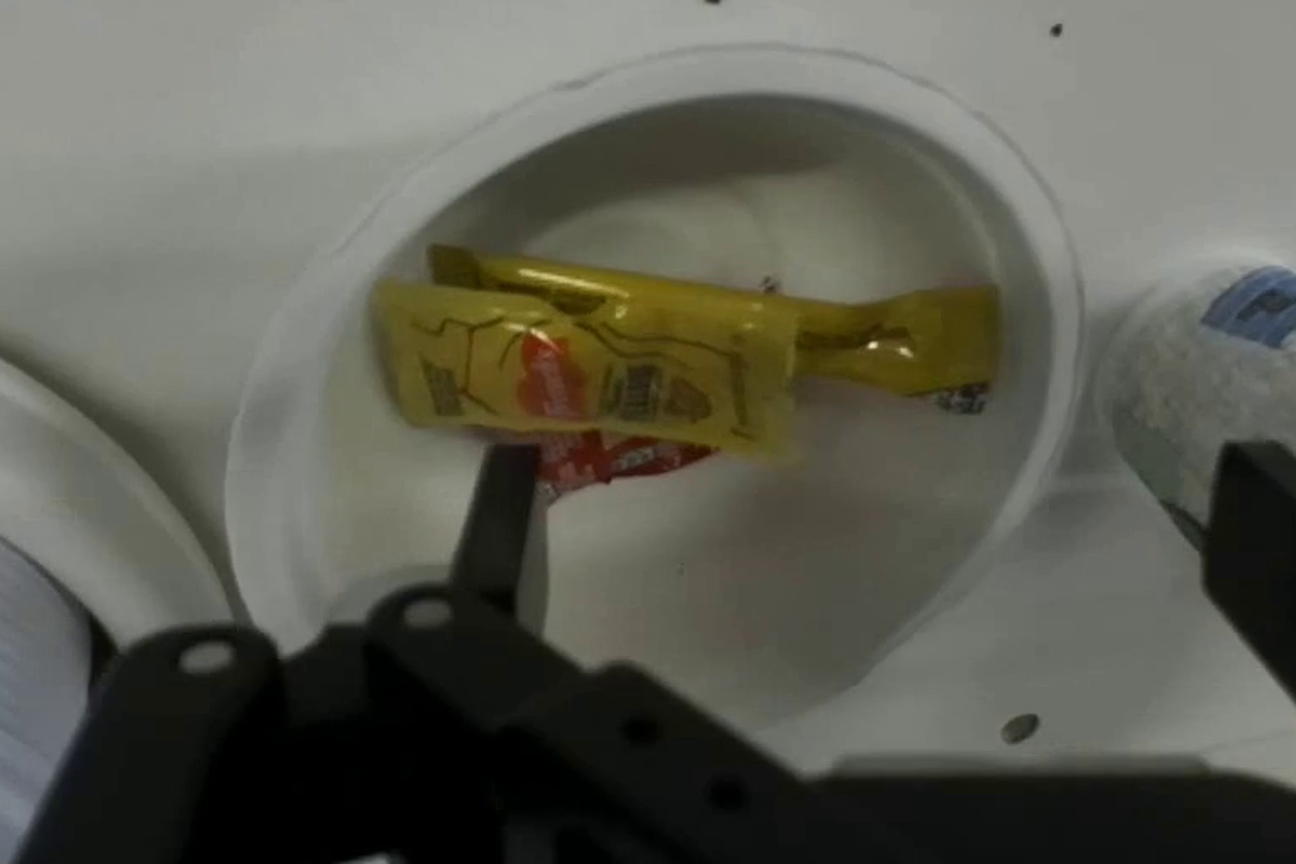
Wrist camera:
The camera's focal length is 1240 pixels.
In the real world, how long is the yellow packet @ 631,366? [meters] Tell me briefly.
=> 0.08 m, roughly.
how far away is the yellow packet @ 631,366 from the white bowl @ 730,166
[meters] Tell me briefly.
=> About 0.04 m, straight-line.
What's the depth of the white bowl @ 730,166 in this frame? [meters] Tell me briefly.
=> About 0.25 m.
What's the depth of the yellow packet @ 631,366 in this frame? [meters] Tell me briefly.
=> Estimated at 0.24 m.
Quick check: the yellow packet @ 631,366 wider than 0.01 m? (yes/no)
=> yes
